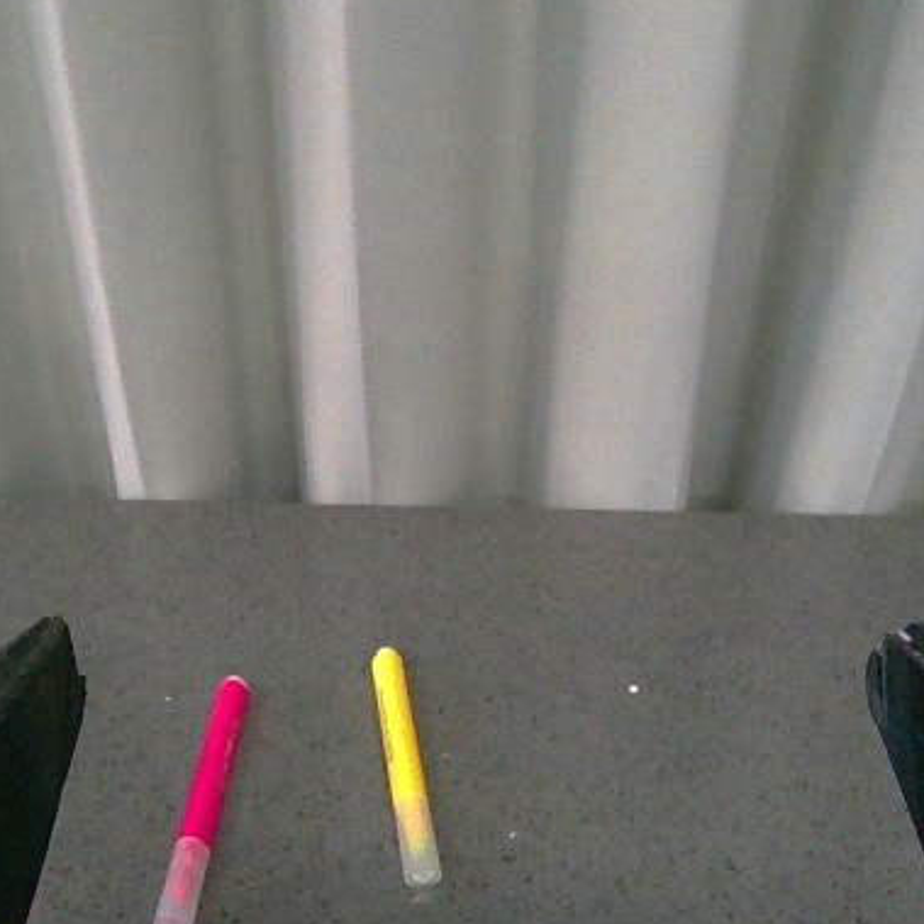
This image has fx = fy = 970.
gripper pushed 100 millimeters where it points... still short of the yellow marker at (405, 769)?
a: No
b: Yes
b

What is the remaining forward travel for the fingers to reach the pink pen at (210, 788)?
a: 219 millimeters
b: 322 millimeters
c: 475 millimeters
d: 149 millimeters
a

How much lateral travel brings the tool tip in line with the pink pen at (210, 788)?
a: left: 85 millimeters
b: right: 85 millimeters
a

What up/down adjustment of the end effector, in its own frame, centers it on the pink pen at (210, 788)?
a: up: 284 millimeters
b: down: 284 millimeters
b

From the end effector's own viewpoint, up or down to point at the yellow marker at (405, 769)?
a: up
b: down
b

